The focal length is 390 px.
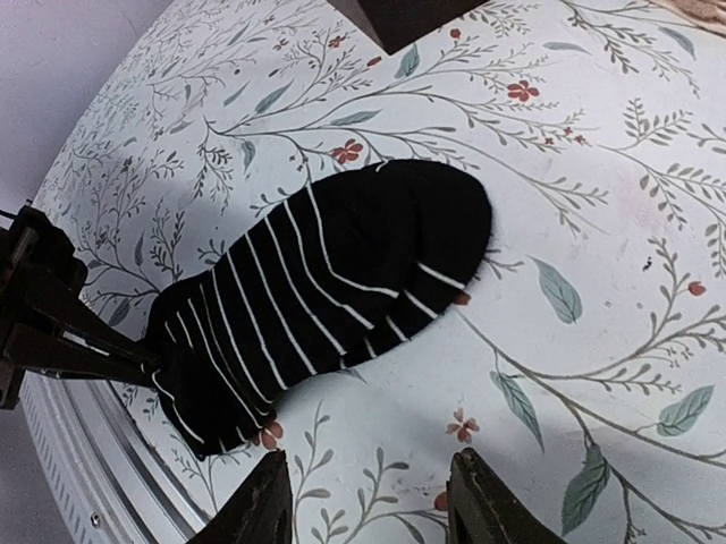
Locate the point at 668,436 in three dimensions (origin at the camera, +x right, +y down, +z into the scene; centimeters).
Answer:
(9.5, 5.2, 8.7)

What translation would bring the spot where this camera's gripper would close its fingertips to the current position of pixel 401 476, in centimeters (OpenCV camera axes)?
(1.1, 1.9, 2.6)

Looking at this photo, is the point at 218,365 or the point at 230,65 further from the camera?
the point at 230,65

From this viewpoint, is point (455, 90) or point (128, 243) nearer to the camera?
point (455, 90)

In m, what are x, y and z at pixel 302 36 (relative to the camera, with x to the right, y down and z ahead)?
(-0.046, -0.172, 0.248)

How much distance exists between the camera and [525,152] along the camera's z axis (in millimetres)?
142

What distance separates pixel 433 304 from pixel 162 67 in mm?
433

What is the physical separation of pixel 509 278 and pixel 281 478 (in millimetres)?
97

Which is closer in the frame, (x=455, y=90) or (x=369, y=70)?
(x=455, y=90)

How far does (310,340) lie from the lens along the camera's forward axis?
14.3 centimetres

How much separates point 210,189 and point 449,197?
151 mm

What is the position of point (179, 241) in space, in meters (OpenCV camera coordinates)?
(-0.113, -0.017, 0.217)

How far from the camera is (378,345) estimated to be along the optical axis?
5.45 inches

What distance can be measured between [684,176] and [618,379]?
0.08 m

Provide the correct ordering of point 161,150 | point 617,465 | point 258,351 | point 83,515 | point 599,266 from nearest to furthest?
point 617,465
point 599,266
point 258,351
point 83,515
point 161,150

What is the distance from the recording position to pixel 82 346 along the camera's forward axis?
14.4 cm

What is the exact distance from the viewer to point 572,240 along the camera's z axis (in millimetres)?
123

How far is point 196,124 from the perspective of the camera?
0.868ft

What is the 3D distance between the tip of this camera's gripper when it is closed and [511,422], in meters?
0.05

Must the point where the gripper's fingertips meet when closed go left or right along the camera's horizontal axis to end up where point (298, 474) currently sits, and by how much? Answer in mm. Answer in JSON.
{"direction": "left", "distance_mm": 27}

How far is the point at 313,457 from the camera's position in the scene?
0.14 metres

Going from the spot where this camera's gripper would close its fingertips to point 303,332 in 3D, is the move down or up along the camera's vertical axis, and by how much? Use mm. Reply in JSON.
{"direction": "up", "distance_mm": 28}

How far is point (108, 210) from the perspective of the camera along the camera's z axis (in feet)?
0.94

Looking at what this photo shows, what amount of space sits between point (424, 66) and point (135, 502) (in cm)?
28.8

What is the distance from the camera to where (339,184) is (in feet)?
0.54

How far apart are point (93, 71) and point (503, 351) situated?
2.441ft

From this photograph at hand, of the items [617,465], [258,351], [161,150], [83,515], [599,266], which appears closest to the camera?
[617,465]
